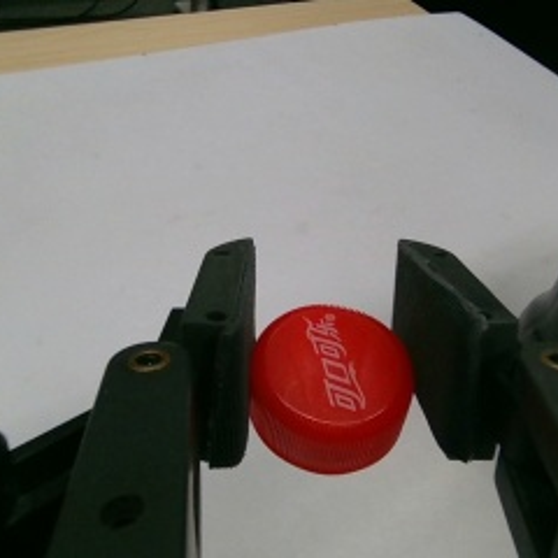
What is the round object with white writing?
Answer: It is a plastic bottle cap.
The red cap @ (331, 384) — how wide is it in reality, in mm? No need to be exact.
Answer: 28
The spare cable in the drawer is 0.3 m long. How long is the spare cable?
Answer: The spare cable is 0.3 m long.
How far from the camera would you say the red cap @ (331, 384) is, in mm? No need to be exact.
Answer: 84
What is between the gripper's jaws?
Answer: A red bottle cap is between the gripper's jaws.
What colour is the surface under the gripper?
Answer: The surface under the gripper is white.
